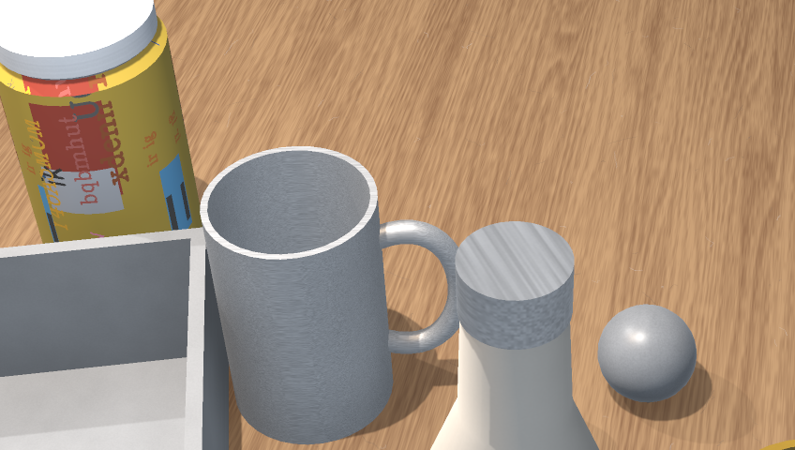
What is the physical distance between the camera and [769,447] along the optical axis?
1.500 feet

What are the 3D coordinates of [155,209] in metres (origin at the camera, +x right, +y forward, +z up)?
(-0.112, 0.646, 0.007)

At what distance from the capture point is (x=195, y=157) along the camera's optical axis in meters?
0.777

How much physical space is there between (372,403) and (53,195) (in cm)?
17.2

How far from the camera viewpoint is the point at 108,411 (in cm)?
63.0

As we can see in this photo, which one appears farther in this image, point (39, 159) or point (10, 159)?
point (10, 159)

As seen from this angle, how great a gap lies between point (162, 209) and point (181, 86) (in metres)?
0.197

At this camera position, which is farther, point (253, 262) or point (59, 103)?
point (59, 103)

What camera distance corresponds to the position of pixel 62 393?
2.101 feet

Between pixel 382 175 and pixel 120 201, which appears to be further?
pixel 382 175

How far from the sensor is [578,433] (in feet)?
1.266

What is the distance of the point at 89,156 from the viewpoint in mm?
613

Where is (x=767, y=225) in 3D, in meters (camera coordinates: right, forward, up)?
(0.187, 0.706, 0.000)

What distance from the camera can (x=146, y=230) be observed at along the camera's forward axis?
2.128ft

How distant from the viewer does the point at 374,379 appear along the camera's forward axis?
60.8 centimetres

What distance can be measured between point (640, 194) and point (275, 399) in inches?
9.49

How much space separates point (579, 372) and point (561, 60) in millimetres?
254
